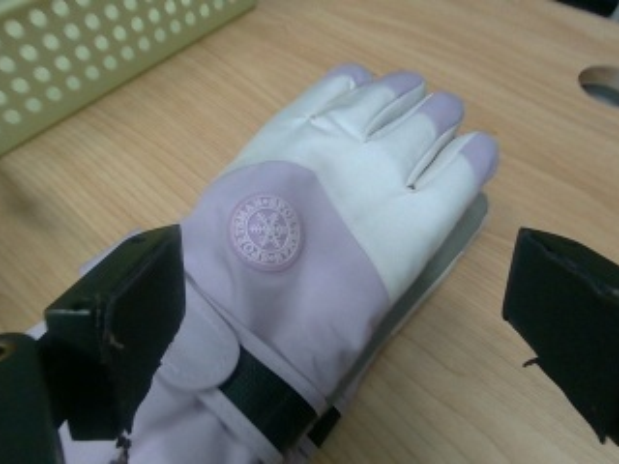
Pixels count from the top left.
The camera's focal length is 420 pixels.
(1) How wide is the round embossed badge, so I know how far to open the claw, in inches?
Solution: 1.0
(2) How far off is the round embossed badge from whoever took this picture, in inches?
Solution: 6.2
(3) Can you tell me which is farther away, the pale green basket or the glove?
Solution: pale green basket
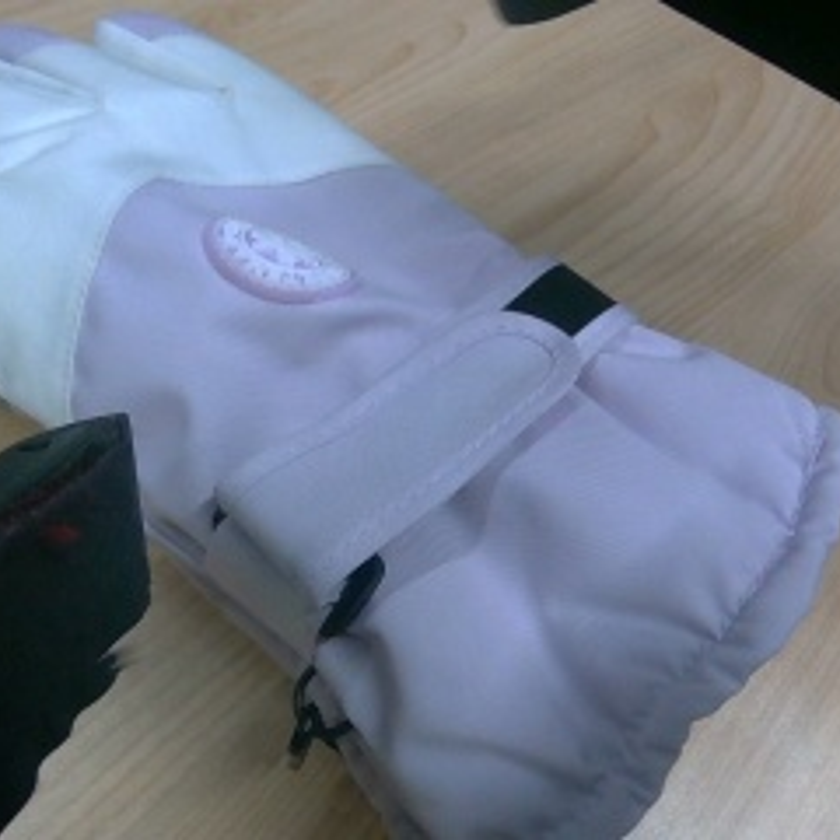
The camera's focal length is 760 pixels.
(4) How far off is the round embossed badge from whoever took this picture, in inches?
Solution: 5.7
